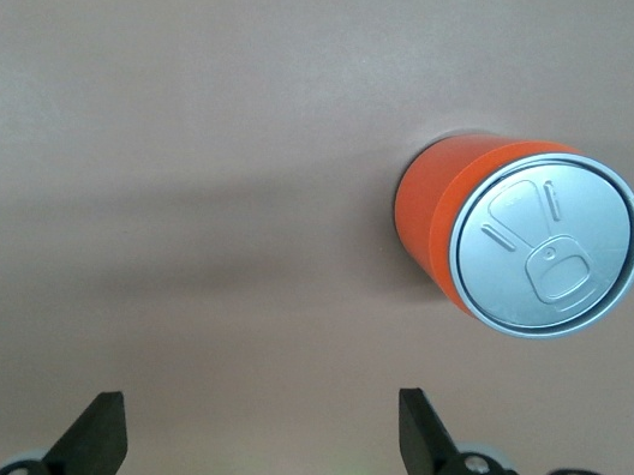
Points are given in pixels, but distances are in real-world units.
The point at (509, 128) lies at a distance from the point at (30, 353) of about 71 cm.
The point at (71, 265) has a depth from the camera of 60 cm.
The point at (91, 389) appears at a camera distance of 65 cm.
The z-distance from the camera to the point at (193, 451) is 68 cm.
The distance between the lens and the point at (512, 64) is 56 cm.
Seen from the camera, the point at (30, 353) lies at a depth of 63 cm.
